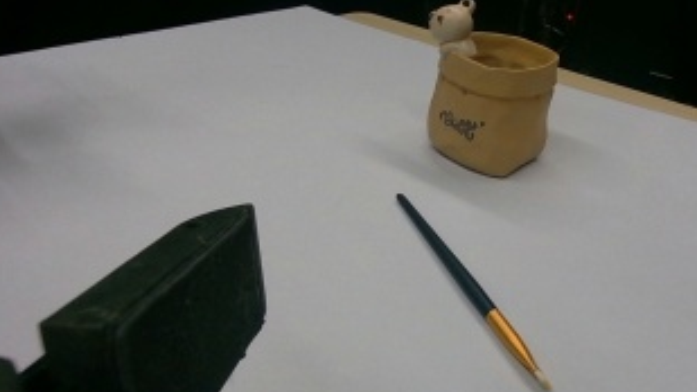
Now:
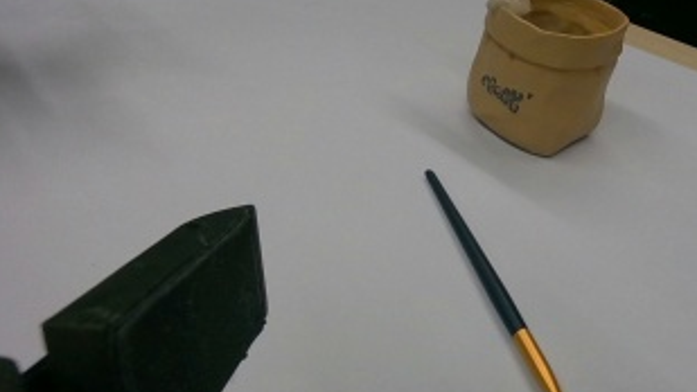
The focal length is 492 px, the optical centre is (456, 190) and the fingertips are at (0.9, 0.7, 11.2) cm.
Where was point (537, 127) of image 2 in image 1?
[492, 151]
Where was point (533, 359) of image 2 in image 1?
[505, 333]
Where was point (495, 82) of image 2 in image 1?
[451, 115]
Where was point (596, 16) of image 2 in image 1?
[533, 57]
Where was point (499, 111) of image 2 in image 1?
[457, 141]
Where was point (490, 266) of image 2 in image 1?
[463, 267]
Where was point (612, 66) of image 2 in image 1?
[550, 95]
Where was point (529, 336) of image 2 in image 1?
[499, 315]
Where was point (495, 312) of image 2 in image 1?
[469, 302]
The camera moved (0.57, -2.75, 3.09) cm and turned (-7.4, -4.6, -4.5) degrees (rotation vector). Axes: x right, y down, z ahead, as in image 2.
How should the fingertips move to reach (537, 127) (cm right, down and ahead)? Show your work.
Same point in image 1: (492, 151)
Lens distortion: small
With the camera's turn undone = (492, 151) rotated by (7.4, 4.6, 4.5) degrees = (539, 90)
Disparity in y = 90 - 127 = -37 px
Pixels from centre = 90 - 190 = -100 px
Depth = (focal length * move down - pixels from centre * move ahead) / disparity = (492 * (-2.75) - (-100) * 3.09) / (-37) = (-1353 - (-309)) / (-37) = -1044 / (-37) = 28.2 cm
Right of the camera = (x - centre x) * depth / focal length = (537 - 456) * 28.2 / 492 = 4.6 cm
Down from the camera = (y - centre y) * depth / focal length = (127 - 190) * 28.2 / 492 = -3.6 cm
Offset = (right, down, depth) - fingertips = (4.6, -3.6, 28.2) - (0.9, 0.7, 11.2) = (3.7, -4.3, 17.0) cm
Between the fingers? no
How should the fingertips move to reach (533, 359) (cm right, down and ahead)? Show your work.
Same point in image 1: (505, 333)
Lens distortion: small
With the camera's turn undone = (505, 333) rotated by (7.4, 4.6, 4.5) degrees = (535, 272)
Disparity in y = 272 - 359 = -87 px
Pixels from centre = 272 - 190 = 82 px
Depth = (focal length * move down - pixels from centre * move ahead) / disparity = (492 * (-2.75) - 82 * 3.09) / (-87) = (-1353 - 253.38) / (-87) = -1606.38 / (-87) = 18.5 cm
Right of the camera = (x - centre x) * depth / focal length = (533 - 456) * 18.5 / 492 = 2.9 cm
Down from the camera = (y - centre y) * depth / focal length = (359 - 190) * 18.5 / 492 = 6.4 cm
Offset = (right, down, depth) - fingertips = (2.9, 6.4, 18.5) - (0.9, 0.7, 11.2) = (2.0, 5.7, 7.3) cm
Between the fingers? no
